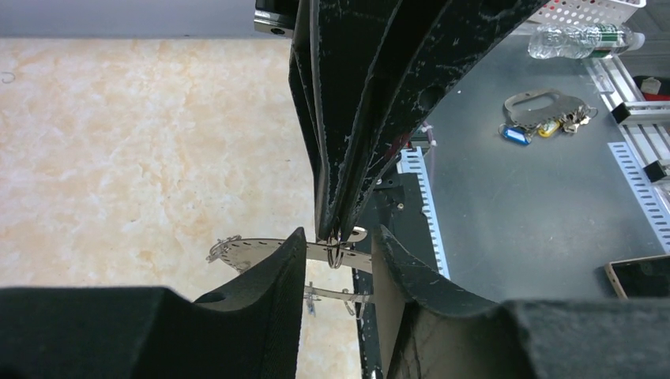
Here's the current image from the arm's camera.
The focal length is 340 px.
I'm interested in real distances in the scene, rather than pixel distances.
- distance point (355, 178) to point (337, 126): 2.6cm
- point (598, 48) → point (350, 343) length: 71.1cm
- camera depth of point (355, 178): 12.7cm
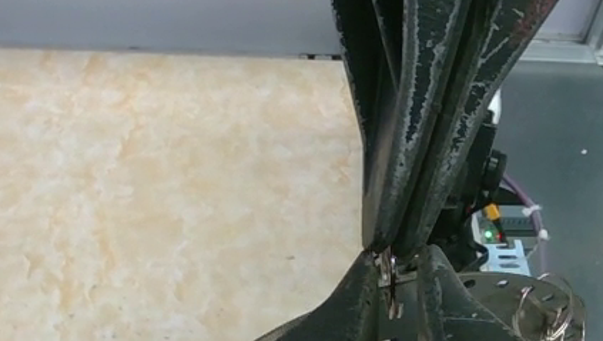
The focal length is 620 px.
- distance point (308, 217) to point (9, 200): 27.4cm
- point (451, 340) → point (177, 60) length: 69.8cm
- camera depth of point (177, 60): 74.9cm
